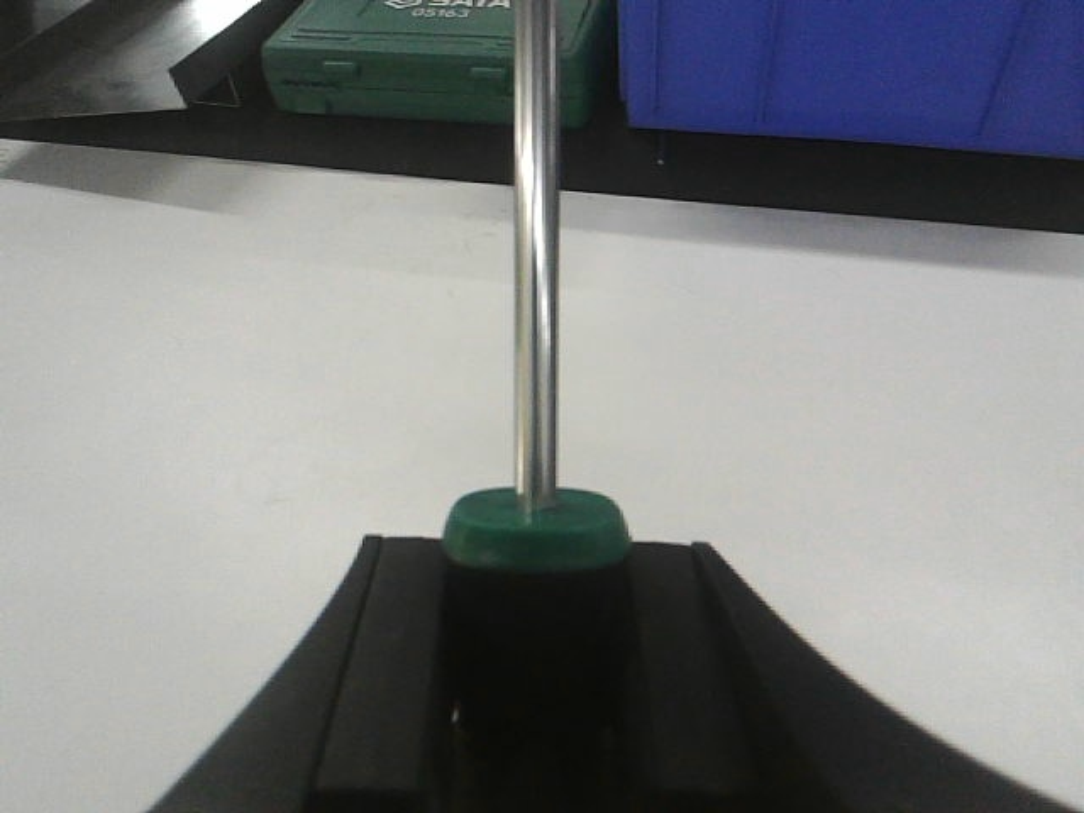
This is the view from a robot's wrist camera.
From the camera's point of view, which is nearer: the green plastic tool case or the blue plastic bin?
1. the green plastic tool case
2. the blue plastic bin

2.

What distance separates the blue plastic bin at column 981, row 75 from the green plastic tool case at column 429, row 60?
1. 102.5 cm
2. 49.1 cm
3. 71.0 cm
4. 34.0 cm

2.

